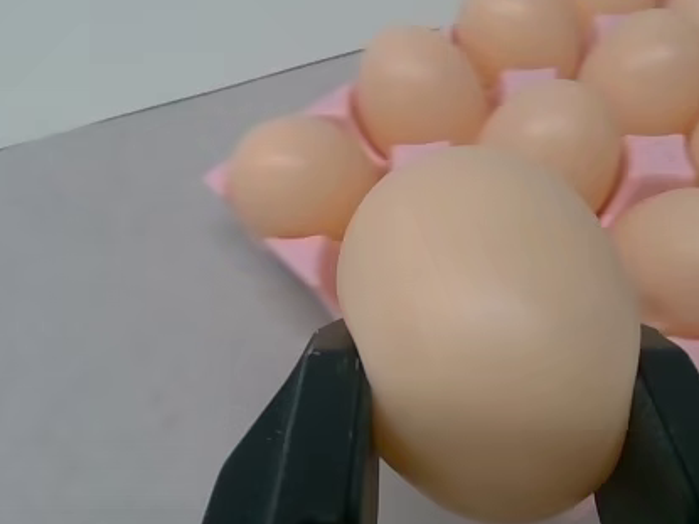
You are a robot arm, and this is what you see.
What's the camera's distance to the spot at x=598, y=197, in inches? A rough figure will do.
7 inches, roughly.
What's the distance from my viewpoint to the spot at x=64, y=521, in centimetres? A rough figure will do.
Roughly 16 centimetres from the viewpoint.
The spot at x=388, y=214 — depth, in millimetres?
86 millimetres.
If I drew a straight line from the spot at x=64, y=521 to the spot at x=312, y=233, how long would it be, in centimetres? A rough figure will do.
I'd say 9 centimetres.
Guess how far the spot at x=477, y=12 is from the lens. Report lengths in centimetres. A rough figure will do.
Around 21 centimetres.
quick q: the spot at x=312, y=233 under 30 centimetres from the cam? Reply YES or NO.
YES
